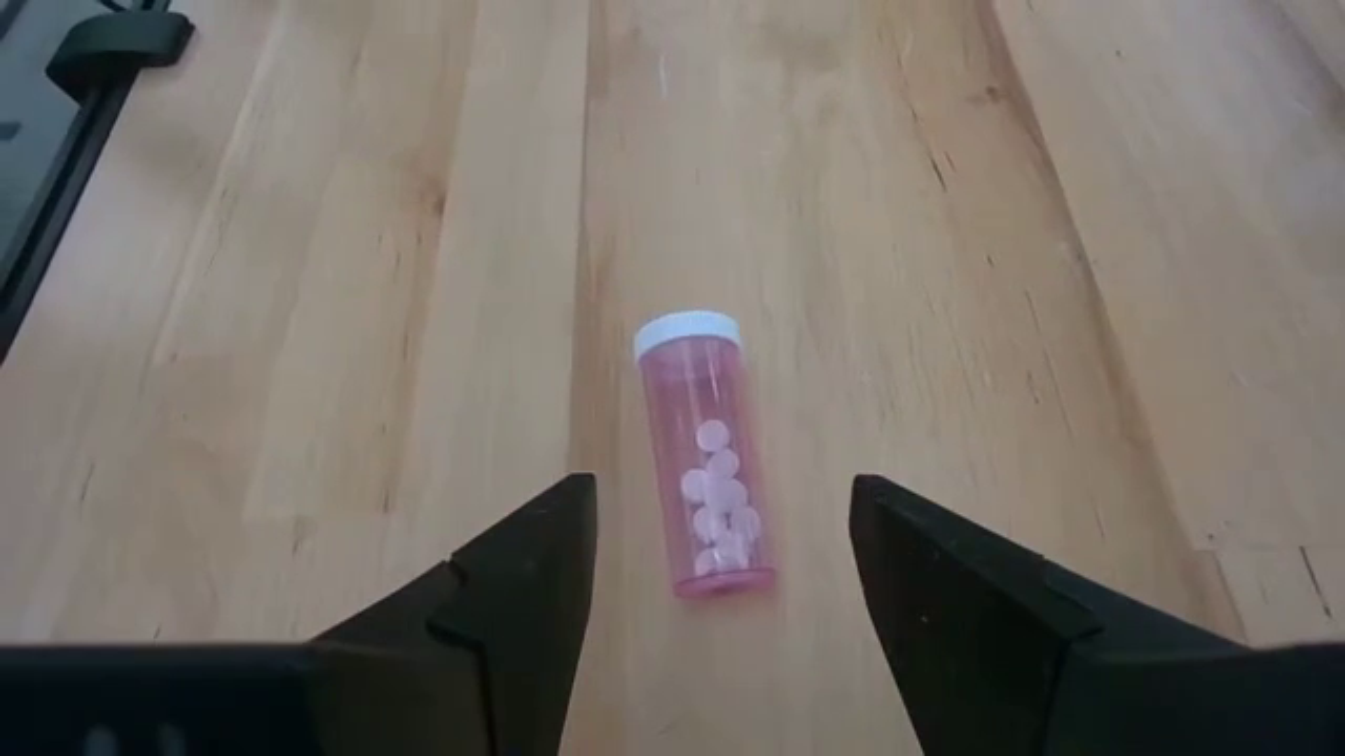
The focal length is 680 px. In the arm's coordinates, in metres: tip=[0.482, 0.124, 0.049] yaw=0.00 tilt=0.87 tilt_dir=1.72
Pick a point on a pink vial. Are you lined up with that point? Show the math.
Pink vial: at (707, 484)
Spot straight below the gripper: (757, 568)
Offset right in the image ≈ -0.011 m
Offset up in the image ≈ 0.020 m
Image right, in the arm's axes = (cos(yaw), sin(yaw)) = (cos(0.00), sin(0.00)) = (1.000, 0.000)
Image up, in the arm's axes = (-sin(yaw), cos(yaw)) = (0.000, 1.000)
Move = offset right · image right + offset up · image up = -0.011 · (1.000, 0.000) + 0.020 · (0.000, 1.000) = (-0.011, 0.020) m
Target = tip + move = (0.482, 0.124) + (-0.011, 0.020) = (0.471, 0.144) m
Distance to move = √((-0.011)² + 0.020²) = 0.023 m
Lined up (within 0.02 m)? 0.023 ≥ 0.02, so no
